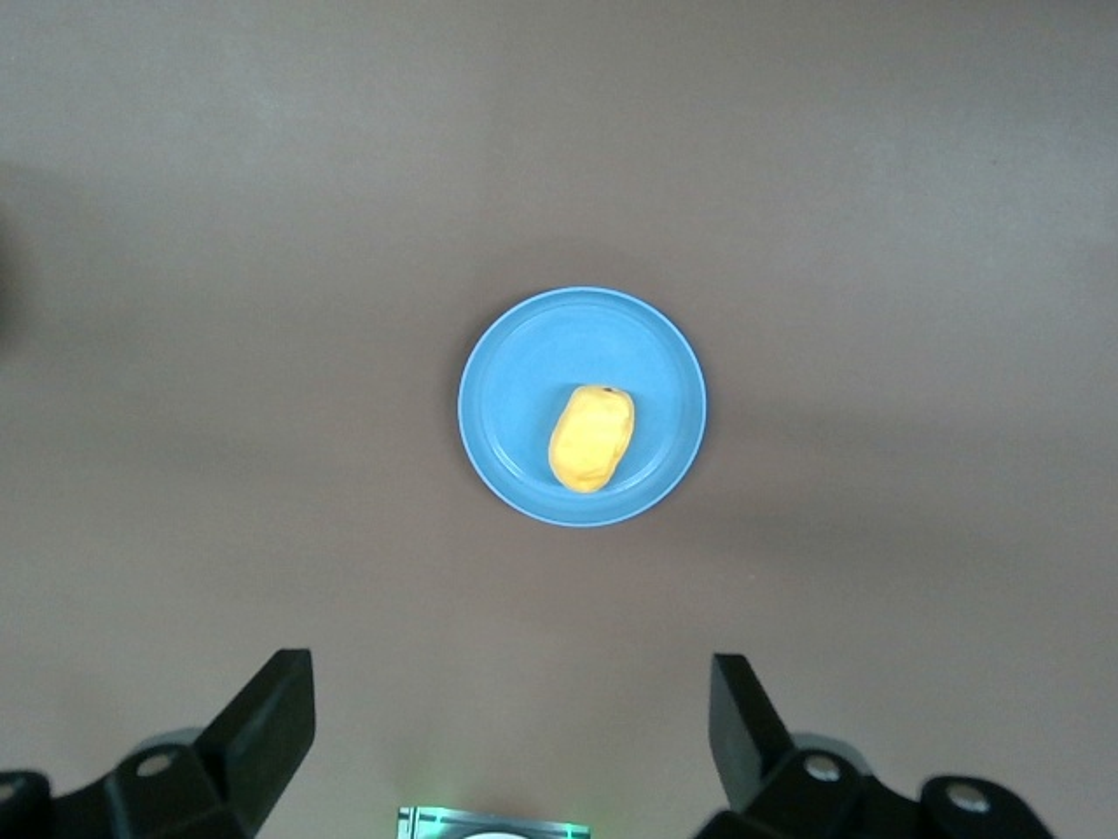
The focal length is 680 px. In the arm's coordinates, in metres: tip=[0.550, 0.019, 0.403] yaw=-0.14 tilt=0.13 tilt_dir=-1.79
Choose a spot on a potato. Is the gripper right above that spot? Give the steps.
Potato: at (589, 437)
Spot straight below the gripper: (549, 375)
Gap right in the picture ≈ 0.030 m
Gap up in the picture ≈ -0.040 m
Picture right, in the arm's axes = (cos(yaw), sin(yaw)) = (cos(-0.14), sin(-0.14)) = (0.990, -0.140)
Picture up, in the arm's axes = (-sin(yaw), cos(yaw)) = (0.140, 0.990)
Move = gap right × picture right + gap up × picture up = 0.030 × (0.990, -0.140) + (-0.040) × (0.140, 0.990) = (0.024, -0.044) m
Target = tip + move = (0.550, 0.019) + (0.024, -0.044) = (0.574, -0.025) m
Length of the move = √(0.024² + (-0.044)²) = 0.050 m
Lined up (within 0.02 m)? 0.050 ≥ 0.02, so no
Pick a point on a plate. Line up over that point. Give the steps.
Plate: at (505, 376)
Spot straight below the gripper: (549, 375)
Gap right in the picture ≈ -0.036 m
Gap up in the picture ≈ 0.000 m
Picture right, in the arm's axes = (cos(yaw), sin(yaw)) = (cos(-0.14), sin(-0.14)) = (0.990, -0.140)
Picture up, in the arm's axes = (-sin(yaw), cos(yaw)) = (0.140, 0.990)
Move = gap right × picture right + gap up × picture up = -0.036 × (0.990, -0.140) + 0.000 × (0.140, 0.990) = (-0.036, 0.005) m
Target = tip + move = (0.550, 0.019) + (-0.036, 0.005) = (0.514, 0.024) m
Length of the move = √((-0.036)² + 0.005²) = 0.036 m
Lined up already (within 0.02 m)? 0.036 ≥ 0.02, so no
